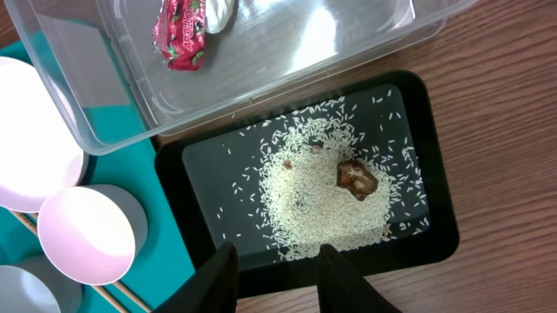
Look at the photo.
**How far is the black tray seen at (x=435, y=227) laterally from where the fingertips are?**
16.7 centimetres right.

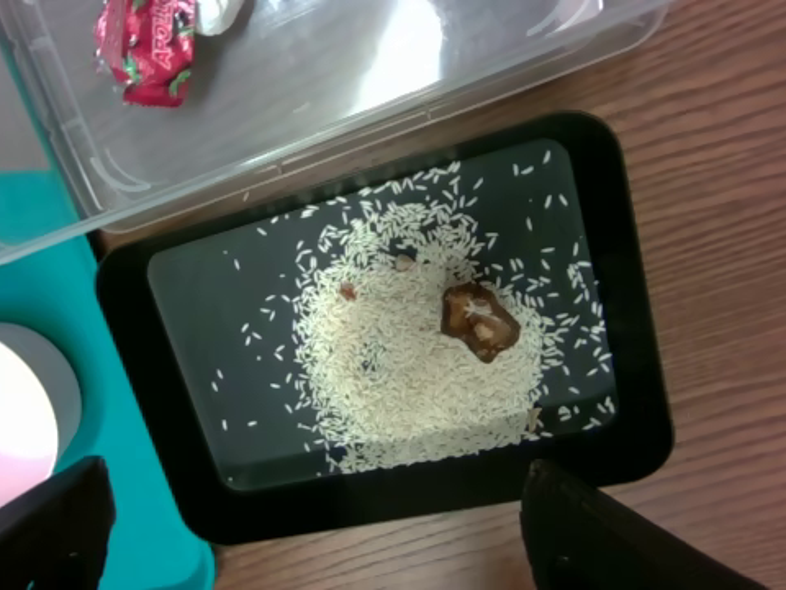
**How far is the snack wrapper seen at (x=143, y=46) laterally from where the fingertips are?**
8.0 centimetres left.

